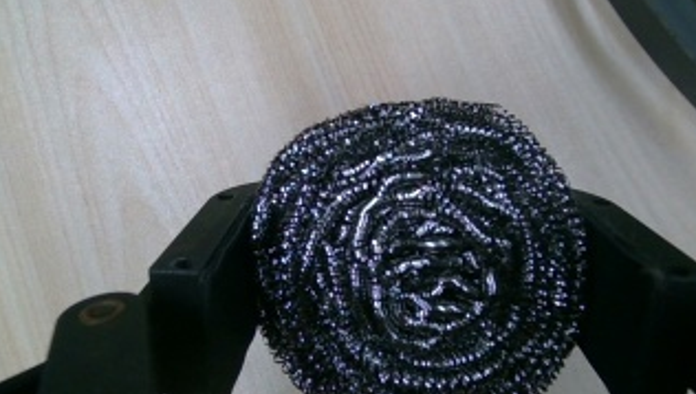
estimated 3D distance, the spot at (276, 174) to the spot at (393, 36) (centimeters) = 9.6
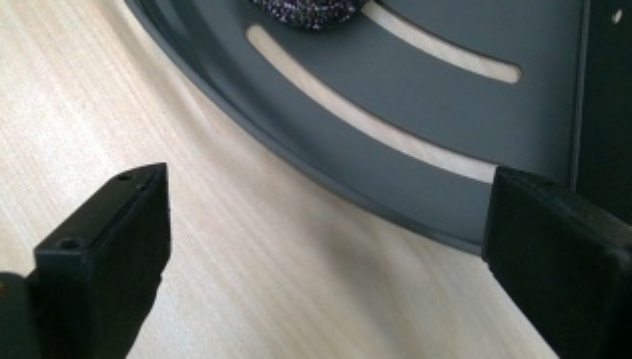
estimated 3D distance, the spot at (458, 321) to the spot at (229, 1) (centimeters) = 15.5
